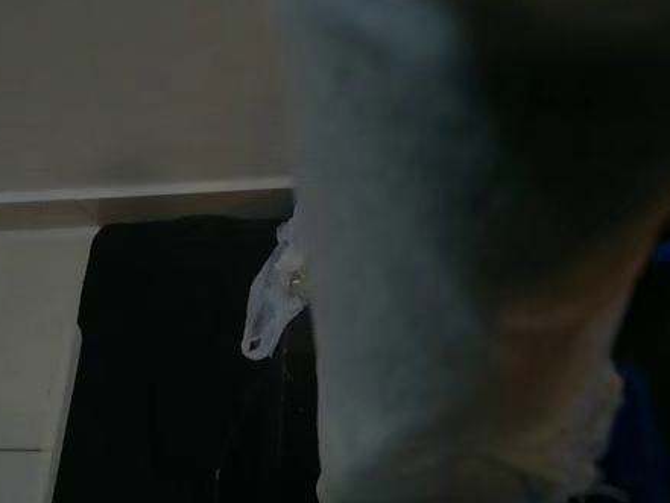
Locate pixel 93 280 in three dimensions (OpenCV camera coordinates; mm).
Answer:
(-339, 41, 858)

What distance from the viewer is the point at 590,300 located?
4.2 centimetres

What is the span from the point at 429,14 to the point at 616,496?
0.742 m

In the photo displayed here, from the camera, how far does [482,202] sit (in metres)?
0.039

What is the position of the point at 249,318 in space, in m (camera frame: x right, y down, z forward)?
(-0.102, 0.080, 0.739)

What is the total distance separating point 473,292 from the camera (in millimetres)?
41

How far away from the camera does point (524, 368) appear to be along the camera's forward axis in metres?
0.044

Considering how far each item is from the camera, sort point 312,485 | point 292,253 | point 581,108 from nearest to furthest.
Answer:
point 581,108 → point 312,485 → point 292,253

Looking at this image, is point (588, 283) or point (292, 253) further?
point (292, 253)

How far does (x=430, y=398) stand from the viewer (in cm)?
4.4

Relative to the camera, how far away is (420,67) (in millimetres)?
38

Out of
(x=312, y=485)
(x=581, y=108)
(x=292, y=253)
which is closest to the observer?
(x=581, y=108)

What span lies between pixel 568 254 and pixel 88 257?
91.0 cm

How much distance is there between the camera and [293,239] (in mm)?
725

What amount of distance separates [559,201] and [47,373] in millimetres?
897

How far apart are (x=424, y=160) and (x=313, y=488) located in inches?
1.63

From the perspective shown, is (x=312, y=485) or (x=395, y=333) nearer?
(x=395, y=333)

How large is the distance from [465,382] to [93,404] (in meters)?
0.840

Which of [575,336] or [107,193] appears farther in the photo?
[107,193]

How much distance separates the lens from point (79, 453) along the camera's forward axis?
77.4 cm

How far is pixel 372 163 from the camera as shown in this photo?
0.042 m

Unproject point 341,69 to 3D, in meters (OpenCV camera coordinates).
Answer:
(0.000, -0.012, 0.042)
